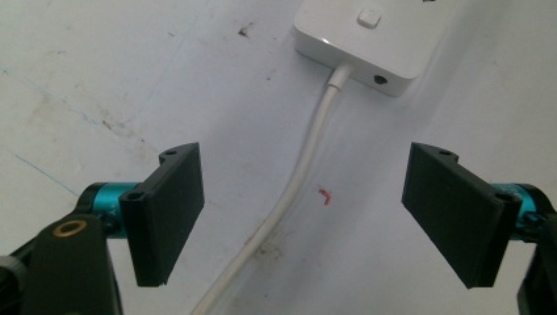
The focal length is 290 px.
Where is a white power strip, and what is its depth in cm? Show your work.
Pixel: (380, 34)
Edges: (297, 47), (434, 47)
Apparent size = 434 - 297 = 137 px
True size ≈ 8.5 cm
Depth = focal length · true size / apparent size = 290 · 8.5 / 137 = 18.0 cm
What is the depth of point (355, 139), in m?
0.194
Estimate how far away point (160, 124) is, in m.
0.213
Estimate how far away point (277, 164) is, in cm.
19.8
